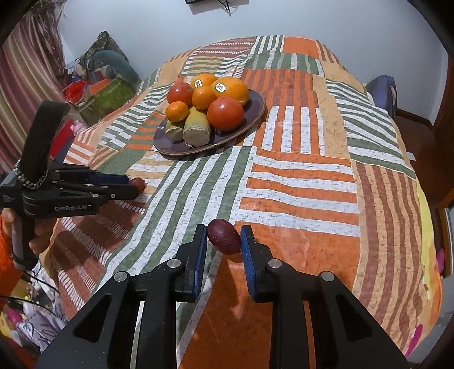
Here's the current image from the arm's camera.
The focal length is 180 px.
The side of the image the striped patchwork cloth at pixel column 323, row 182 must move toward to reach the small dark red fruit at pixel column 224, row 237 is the left.
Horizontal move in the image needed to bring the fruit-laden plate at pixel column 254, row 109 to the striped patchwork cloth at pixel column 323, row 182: right.
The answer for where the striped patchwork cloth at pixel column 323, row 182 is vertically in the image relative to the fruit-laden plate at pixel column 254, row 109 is down.
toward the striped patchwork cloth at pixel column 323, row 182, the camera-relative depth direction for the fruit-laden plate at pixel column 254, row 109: closer
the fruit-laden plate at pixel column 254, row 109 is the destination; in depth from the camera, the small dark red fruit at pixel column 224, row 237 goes farther
